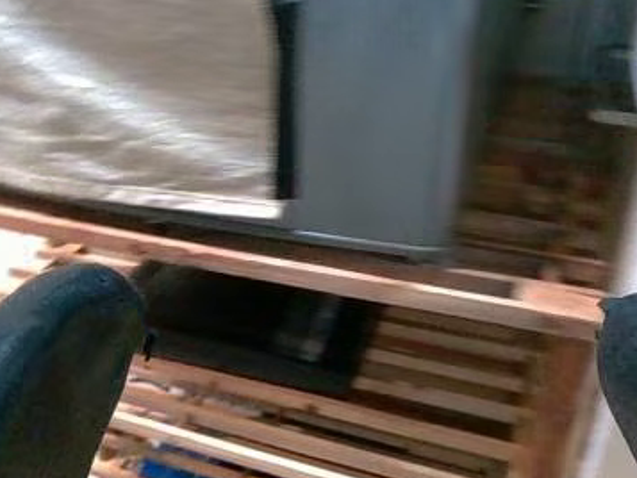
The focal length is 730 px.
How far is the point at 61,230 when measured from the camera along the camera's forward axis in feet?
1.583

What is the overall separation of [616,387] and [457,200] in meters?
0.327

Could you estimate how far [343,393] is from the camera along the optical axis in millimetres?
599

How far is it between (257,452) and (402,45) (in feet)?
1.116

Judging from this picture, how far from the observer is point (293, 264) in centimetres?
43.5

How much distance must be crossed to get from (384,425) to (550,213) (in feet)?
0.689

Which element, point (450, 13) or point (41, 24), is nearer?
point (450, 13)

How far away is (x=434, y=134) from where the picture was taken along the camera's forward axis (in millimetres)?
388

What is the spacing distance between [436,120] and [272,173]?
0.099 meters

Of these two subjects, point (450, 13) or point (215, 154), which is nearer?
point (450, 13)

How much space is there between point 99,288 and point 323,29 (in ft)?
1.004

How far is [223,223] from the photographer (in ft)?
1.463

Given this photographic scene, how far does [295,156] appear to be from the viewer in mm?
410

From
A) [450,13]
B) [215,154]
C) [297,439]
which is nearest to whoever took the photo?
[450,13]

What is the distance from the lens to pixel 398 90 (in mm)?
378

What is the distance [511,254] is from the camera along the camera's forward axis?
1.462 feet

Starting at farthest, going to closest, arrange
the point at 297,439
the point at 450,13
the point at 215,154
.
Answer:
the point at 297,439 > the point at 215,154 > the point at 450,13

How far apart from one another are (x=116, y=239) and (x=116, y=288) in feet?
1.282

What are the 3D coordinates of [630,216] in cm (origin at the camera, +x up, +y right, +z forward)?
(1.1, 15.2, 35.2)

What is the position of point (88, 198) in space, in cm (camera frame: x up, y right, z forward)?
(2.6, -15.0, 46.9)

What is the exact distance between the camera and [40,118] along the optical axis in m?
0.455

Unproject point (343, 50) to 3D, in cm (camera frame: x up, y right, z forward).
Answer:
(9.7, 1.3, 37.3)
